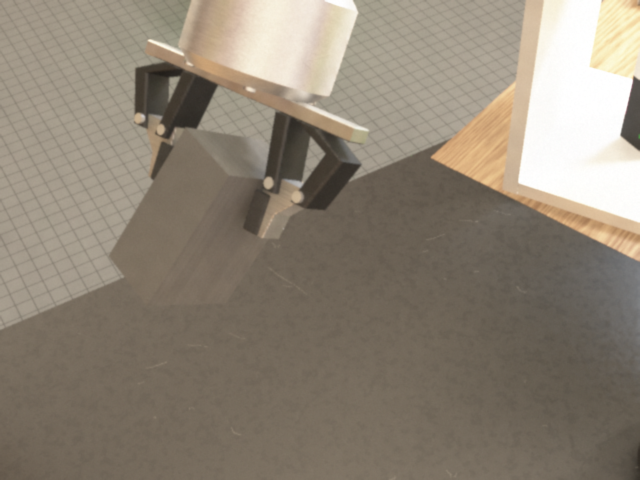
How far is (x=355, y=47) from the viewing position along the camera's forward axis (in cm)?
224.6

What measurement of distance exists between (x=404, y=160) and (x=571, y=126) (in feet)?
0.522

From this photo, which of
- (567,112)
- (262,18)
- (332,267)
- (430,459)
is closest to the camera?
(262,18)

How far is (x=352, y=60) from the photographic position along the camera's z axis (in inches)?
87.15

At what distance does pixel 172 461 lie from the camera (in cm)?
74.1

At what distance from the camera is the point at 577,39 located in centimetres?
92.8

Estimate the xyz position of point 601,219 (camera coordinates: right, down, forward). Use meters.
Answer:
(0.243, -0.018, 0.889)

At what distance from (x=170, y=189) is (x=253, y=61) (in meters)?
0.063

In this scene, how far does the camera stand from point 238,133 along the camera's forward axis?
2060 mm

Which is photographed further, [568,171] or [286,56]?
[568,171]

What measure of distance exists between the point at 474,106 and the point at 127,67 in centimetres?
74.9

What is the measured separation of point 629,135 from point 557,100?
72 millimetres

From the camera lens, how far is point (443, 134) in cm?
203.5

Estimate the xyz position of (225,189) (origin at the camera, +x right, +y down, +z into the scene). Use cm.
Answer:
(-3.6, -1.9, 39.1)

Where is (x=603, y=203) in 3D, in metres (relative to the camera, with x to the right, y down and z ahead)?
(0.244, -0.031, 0.887)

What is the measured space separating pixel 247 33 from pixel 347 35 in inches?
1.72

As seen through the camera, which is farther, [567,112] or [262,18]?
[567,112]

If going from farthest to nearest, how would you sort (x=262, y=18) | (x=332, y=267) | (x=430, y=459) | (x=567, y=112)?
(x=567, y=112), (x=332, y=267), (x=430, y=459), (x=262, y=18)

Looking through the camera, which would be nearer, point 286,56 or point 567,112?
point 286,56

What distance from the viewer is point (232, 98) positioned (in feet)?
7.014

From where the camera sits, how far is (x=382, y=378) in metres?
0.785

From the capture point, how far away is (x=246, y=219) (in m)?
0.402

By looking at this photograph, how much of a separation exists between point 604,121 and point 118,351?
1.615 feet
